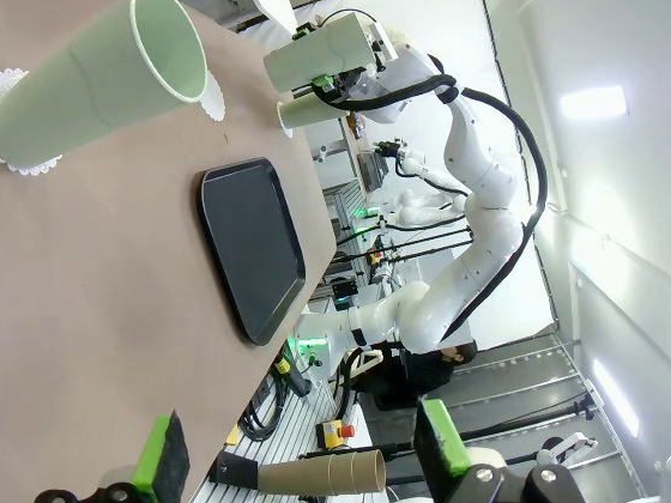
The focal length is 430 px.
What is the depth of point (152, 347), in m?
0.405
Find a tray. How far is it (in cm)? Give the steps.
Position in the image: (252, 247)
Endpoints: (228, 165), (278, 326)
Apparent size = sqrt((278 - 228)^2 + (326 - 165)^2) = 169 px
True size ≈ 26.7 cm
Distance from the camera = focal length * true size / apparent size = 430 * 26.7 / 169 = 67.9 cm
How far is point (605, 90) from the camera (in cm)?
257.4
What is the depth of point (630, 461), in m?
2.955
